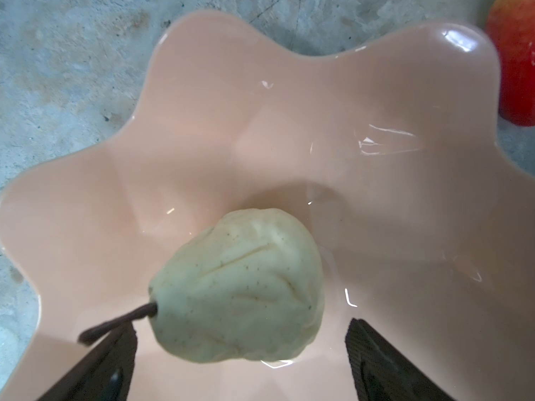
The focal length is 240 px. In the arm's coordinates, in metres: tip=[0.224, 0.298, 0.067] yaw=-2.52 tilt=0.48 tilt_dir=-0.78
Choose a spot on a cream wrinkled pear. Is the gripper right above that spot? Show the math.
Cream wrinkled pear: at (241, 286)
Where the gripper would land: (238, 333)
Gap right in the picture ≈ 0.002 m
Gap up in the picture ≈ 0.022 m
Picture right, in the arm's axes = (cos(yaw), sin(yaw)) = (cos(-2.52), sin(-2.52)) = (-0.813, -0.582)
Picture up, in the arm's axes = (-sin(yaw), cos(yaw)) = (0.582, -0.813)
Move = gap right × picture right + gap up × picture up = 0.002 × (-0.813, -0.582) + 0.022 × (0.582, -0.813) = (0.011, -0.019) m
New position = tip + move = (0.224, 0.298) + (0.011, -0.019) = (0.235, 0.279) m
Length of the move = √(0.011² + (-0.019)²) = 0.022 m
Lined up (within 0.02 m)? 0.022 ≥ 0.02, so no
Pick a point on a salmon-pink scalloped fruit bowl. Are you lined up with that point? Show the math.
Salmon-pink scalloped fruit bowl: at (258, 43)
Where the gripper would land: (238, 333)
Gap right in the picture ≈ 0.008 m
Gap up in the picture ≈ 0.107 m
Picture right, in the arm's axes = (cos(yaw), sin(yaw)) = (cos(-2.52), sin(-2.52)) = (-0.813, -0.582)
Picture up, in the arm's axes = (-sin(yaw), cos(yaw)) = (0.582, -0.813)
Move = gap right × picture right + gap up × picture up = 0.008 × (-0.813, -0.582) + 0.107 × (0.582, -0.813) = (0.056, -0.092) m
New position = tip + move = (0.224, 0.298) + (0.056, -0.092) = (0.280, 0.206) m
Length of the move = √(0.056² + (-0.092)²) = 0.108 m
Lined up (within 0.02 m)? 0.108 ≥ 0.02, so no
